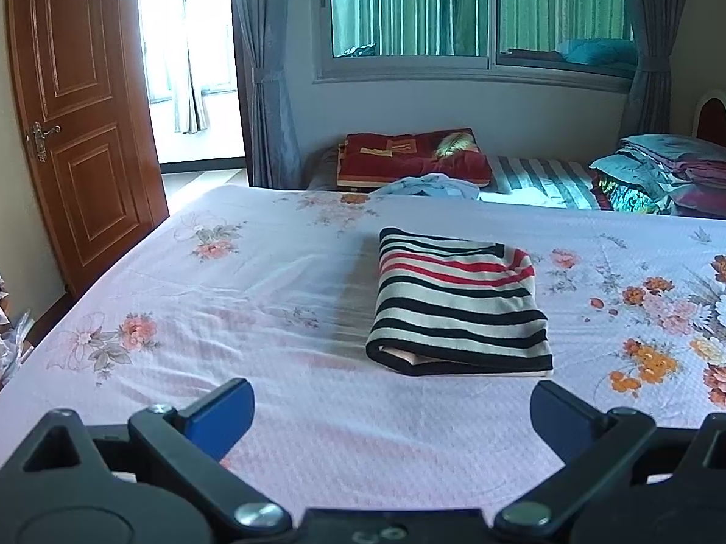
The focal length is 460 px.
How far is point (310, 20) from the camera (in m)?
1.975
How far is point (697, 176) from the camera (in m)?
1.233
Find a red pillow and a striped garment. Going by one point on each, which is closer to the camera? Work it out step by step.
Red pillow: pixel (373, 162), depth ≈ 180.2 cm
Striped garment: pixel (457, 310), depth ≈ 52.8 cm
Comparison: 52.8 < 180.2
Closer: striped garment
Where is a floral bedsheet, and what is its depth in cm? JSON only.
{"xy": [257, 285], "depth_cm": 65.4}
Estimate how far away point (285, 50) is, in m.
2.011
